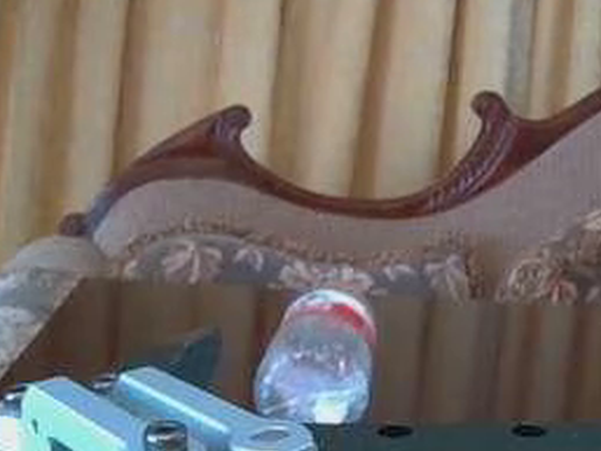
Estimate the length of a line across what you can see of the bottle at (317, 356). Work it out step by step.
Actual span ≈ 6.3 cm
Edge pixels: (265, 350), (370, 362)
Apparent span = √((370 − 265)² + (362 − 350)²) = 106 px
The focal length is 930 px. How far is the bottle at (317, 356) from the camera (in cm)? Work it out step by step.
Distance from the camera = focal length × actual span / apparent span = 930 × 6.3 / 106 = 55.3 cm
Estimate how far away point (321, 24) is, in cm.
253.8
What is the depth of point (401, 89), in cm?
256.6
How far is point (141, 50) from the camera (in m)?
2.47
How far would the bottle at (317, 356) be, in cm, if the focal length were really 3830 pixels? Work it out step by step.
Distance from the camera = focal length × actual span / apparent span = 3830 × 6.3 / 106 = 227.6 cm
